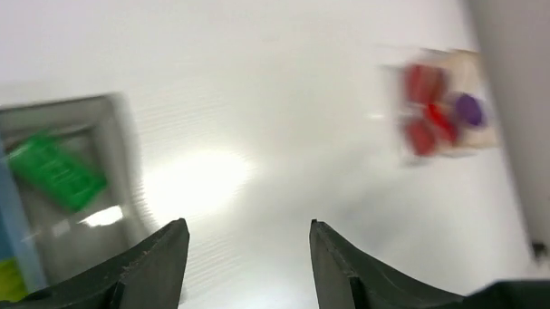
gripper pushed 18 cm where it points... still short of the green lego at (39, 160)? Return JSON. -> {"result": false}
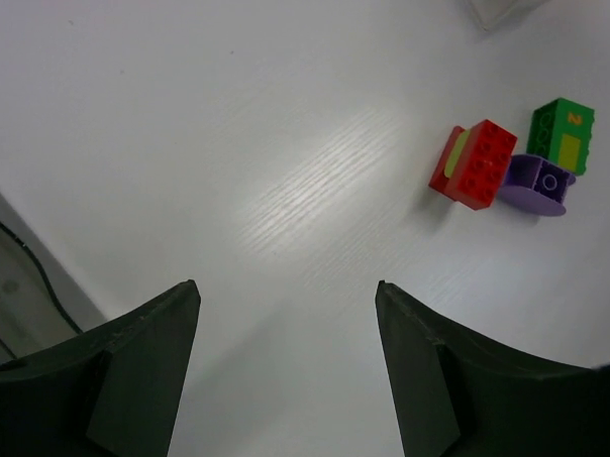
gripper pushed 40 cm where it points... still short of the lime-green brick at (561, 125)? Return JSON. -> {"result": false}
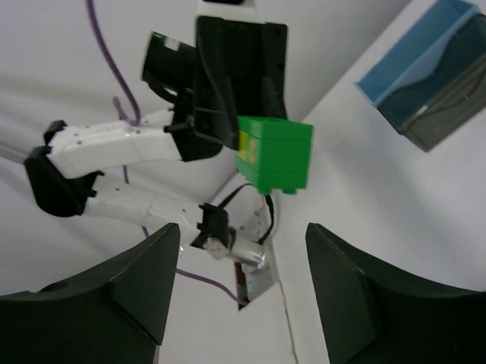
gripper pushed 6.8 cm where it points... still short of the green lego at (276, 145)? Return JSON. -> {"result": false}
